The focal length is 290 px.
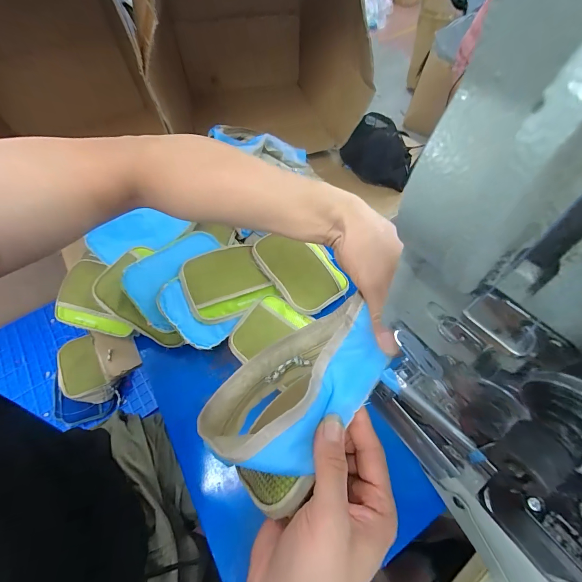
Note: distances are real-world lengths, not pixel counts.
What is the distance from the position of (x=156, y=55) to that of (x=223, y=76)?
10.20 inches

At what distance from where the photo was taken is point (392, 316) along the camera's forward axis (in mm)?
177

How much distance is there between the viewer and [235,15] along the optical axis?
0.95 meters

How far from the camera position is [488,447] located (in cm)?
19.1

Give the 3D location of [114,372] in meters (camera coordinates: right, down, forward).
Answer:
(-0.332, 0.153, 0.553)

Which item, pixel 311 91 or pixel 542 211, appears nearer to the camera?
pixel 542 211

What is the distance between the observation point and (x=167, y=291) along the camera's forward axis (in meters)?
0.52

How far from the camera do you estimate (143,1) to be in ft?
1.82

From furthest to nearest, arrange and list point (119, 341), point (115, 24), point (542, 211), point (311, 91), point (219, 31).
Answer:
point (311, 91)
point (219, 31)
point (115, 24)
point (119, 341)
point (542, 211)

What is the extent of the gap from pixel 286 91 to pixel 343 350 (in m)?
1.31

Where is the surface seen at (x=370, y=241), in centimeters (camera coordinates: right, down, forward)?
(6.6, -4.1, 24.4)

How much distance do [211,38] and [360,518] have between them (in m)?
1.37

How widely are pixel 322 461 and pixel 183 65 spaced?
146.1 centimetres

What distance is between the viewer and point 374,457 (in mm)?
218

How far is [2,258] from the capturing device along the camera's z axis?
0.746 feet

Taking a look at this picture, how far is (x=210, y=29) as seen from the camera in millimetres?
996

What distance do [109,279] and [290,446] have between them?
45.5cm

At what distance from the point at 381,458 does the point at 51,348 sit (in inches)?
40.93

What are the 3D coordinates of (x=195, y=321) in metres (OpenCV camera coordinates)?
(-0.168, 0.054, 0.519)

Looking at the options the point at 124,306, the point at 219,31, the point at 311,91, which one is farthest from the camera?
the point at 311,91

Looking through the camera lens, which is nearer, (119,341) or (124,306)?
(124,306)

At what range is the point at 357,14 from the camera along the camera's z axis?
0.94m

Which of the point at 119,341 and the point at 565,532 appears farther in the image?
the point at 119,341
